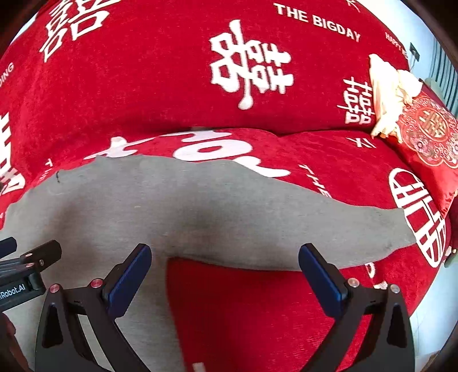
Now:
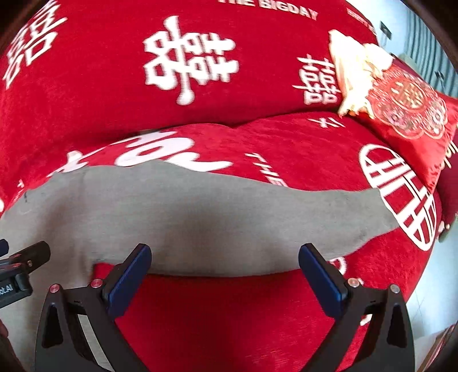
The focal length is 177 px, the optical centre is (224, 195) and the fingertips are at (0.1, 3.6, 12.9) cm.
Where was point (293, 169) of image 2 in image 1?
[337, 184]
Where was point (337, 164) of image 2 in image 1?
[371, 184]
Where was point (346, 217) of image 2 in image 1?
[378, 230]
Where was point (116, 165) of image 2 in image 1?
[175, 158]
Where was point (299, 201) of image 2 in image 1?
[342, 213]
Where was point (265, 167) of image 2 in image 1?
[315, 179]
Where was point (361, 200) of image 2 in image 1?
[389, 217]
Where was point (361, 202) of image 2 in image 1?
[389, 218]
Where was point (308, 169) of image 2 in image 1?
[348, 185]
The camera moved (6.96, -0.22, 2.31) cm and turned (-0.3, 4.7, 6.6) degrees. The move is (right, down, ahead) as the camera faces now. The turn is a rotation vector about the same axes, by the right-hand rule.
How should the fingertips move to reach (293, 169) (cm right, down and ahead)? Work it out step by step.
Match in image 1: (337, 184)
Lens distortion: too large to triangulate
Depth by eye ~ 27.4 cm
Right of the camera ~ 11.5 cm
Down from the camera ~ -4.3 cm
Offset = (right, down, depth) - fingertips = (11.5, -4.3, 27.4) - (0.1, 3.6, 12.9) = (11.4, -7.9, 14.5) cm
Would closing now pinch that exact spot? no
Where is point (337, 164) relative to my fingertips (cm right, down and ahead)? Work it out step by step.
Match in image 1: (371, 184)
Lens distortion: too large to triangulate
Depth by eye ~ 26.3 cm
Right of the camera ~ 19.9 cm
Down from the camera ~ -5.4 cm
Offset = (right, down, depth) - fingertips = (19.9, -5.4, 26.3) - (0.1, 3.6, 12.9) = (19.8, -9.0, 13.4) cm
Would closing now pinch that exact spot? no
